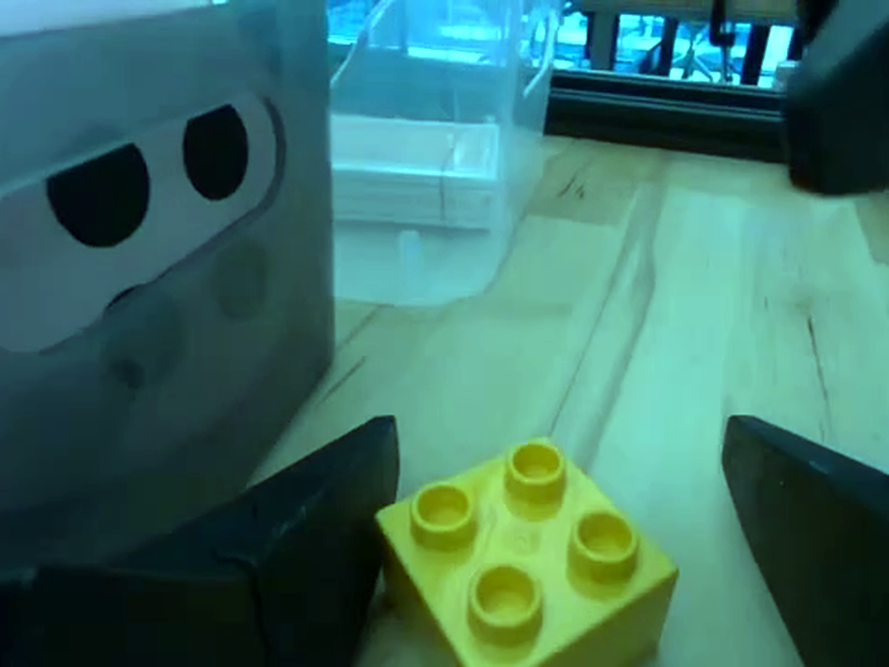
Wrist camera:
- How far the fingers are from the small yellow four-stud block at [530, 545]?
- 1.2 inches.
